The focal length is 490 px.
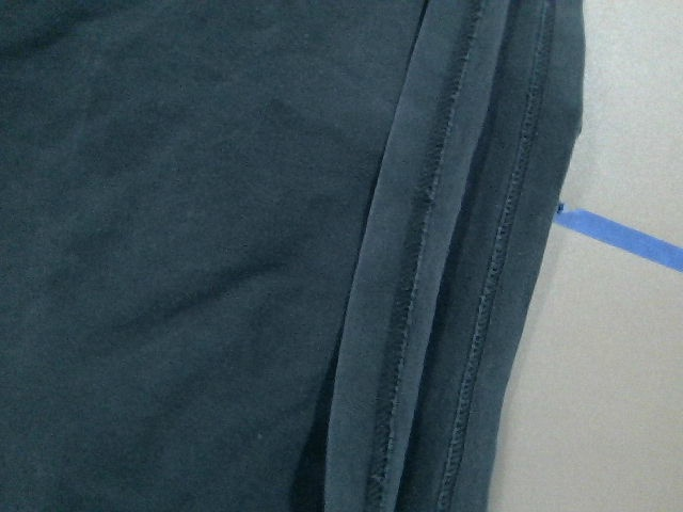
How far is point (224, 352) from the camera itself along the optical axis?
17.6cm

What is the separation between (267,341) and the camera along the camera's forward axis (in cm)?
17.8

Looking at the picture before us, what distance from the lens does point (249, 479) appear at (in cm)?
17.2

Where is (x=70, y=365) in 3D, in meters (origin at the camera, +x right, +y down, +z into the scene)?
(-0.093, 0.038, 0.169)

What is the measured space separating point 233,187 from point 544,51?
134 millimetres

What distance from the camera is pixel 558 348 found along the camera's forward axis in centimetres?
19.8

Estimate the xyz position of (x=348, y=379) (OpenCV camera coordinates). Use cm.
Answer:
(0.2, 4.5, 17.7)

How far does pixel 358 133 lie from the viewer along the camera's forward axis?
0.192 metres

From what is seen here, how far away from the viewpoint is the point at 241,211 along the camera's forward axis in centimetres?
18.4

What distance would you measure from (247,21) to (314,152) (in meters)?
0.058

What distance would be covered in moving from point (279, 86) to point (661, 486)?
0.721ft

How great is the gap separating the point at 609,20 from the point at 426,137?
10.6 cm

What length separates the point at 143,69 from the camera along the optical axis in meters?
0.186

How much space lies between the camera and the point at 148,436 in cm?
16.8

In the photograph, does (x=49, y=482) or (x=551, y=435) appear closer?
(x=49, y=482)

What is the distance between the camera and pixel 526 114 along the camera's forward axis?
193 millimetres

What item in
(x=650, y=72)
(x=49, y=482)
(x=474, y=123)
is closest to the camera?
(x=49, y=482)

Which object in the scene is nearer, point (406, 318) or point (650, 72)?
point (406, 318)

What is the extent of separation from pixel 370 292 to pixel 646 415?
0.125 m

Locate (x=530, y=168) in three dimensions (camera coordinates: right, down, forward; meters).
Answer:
(0.073, -0.034, 0.192)

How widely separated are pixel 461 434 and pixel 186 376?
0.330 ft

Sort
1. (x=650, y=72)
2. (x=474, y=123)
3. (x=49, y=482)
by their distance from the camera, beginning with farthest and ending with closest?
(x=650, y=72)
(x=474, y=123)
(x=49, y=482)

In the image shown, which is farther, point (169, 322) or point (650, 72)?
point (650, 72)
